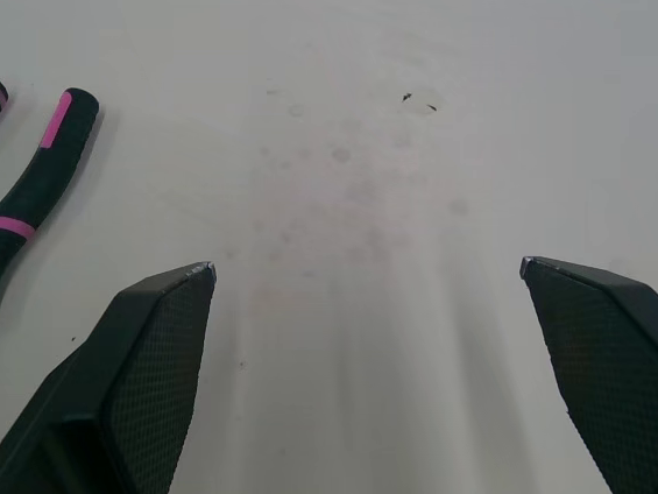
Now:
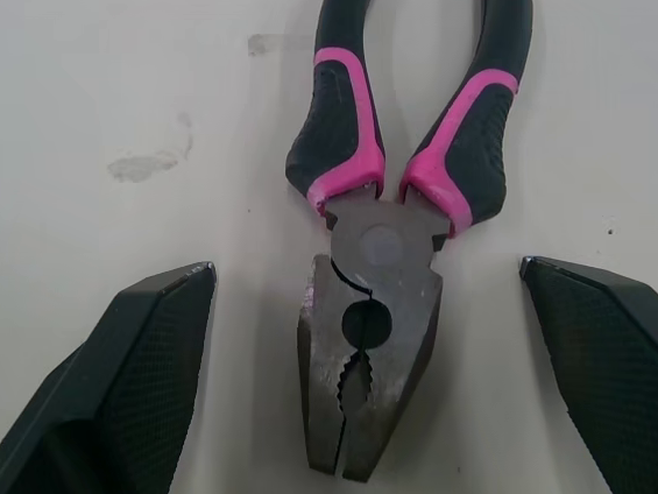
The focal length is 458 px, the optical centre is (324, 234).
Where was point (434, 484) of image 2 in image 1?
out of view
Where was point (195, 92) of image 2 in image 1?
out of view
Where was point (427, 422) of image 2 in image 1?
out of view
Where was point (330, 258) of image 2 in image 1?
out of view
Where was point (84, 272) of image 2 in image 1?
out of view
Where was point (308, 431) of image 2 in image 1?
out of view
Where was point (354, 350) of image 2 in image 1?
out of view
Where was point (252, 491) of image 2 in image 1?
out of view
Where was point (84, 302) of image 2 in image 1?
out of view
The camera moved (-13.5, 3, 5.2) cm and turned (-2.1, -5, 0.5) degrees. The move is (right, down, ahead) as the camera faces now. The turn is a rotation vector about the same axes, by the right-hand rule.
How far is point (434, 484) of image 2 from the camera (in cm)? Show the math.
Match in image 1: out of view, so can't triangulate
Estimated depth ~ 8.4 cm
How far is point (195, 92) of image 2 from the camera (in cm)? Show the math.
Match in image 1: out of view, so can't triangulate
Estimated depth ~ 12.9 cm
